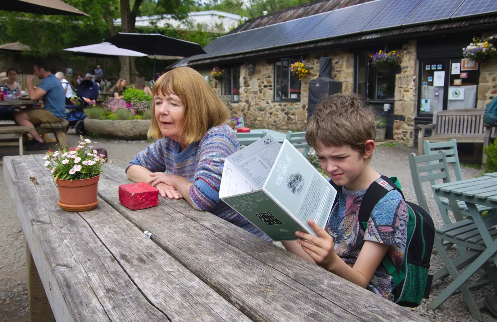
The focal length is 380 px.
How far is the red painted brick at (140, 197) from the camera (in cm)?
176.7
